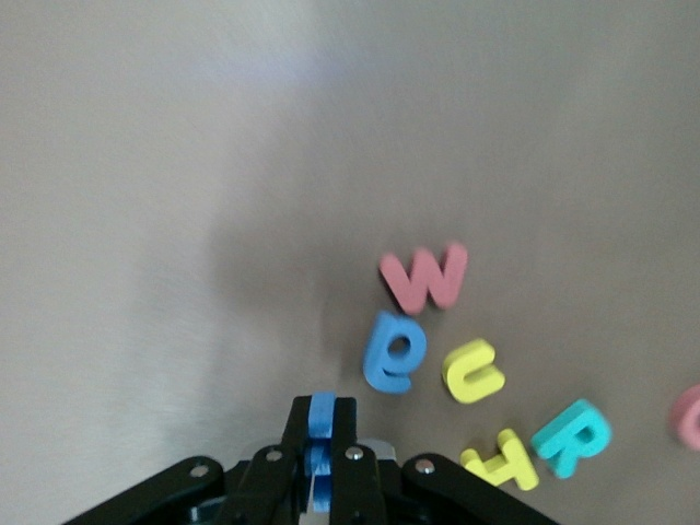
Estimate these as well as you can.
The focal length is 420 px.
Input: I want to know how far the loose letters at (470,373) is from the camera.
A: 797 millimeters
B: 191 millimeters
C: 390 millimeters
D: 1630 millimeters
Output: B: 191 millimeters
Input: I want to know how far the blue letter at (319,420) is from the camera.
A: 139 millimeters
B: 89 millimeters
Output: A: 139 millimeters
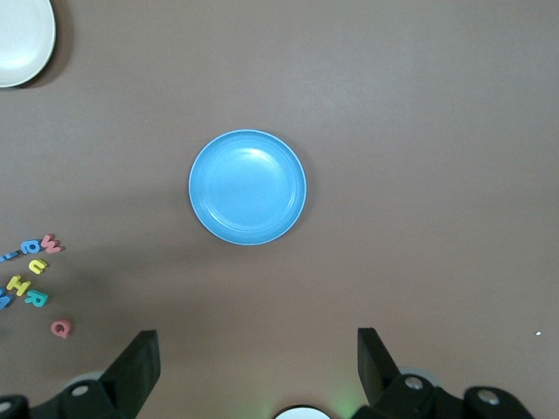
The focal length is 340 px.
Input: I want to know how far the surface at (398,116) is from the camera.
A: 570 millimeters
B: 265 millimeters
C: 837 millimeters
D: 388 millimeters
Output: A: 570 millimeters
Input: I want to know how far the blue plate at (246,186) is from the camera.
A: 588 millimeters
B: 81 millimeters
C: 304 millimeters
D: 157 millimeters
Output: A: 588 millimeters
